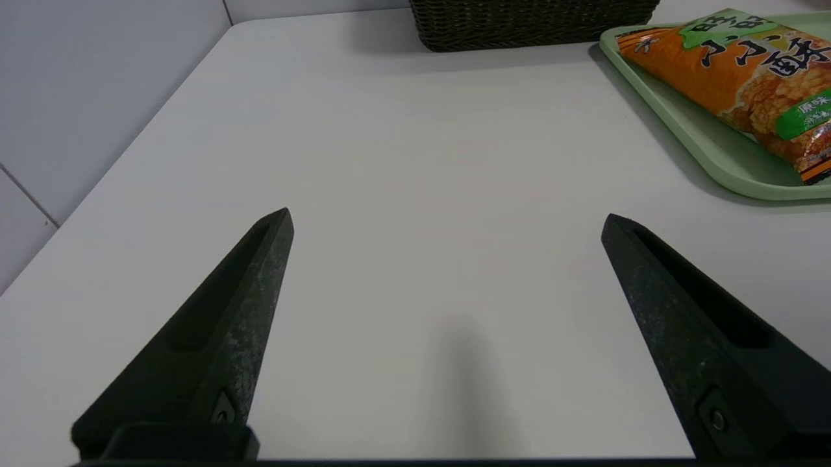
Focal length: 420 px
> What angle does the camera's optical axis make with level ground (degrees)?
44
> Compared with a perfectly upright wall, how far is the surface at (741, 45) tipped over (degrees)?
61
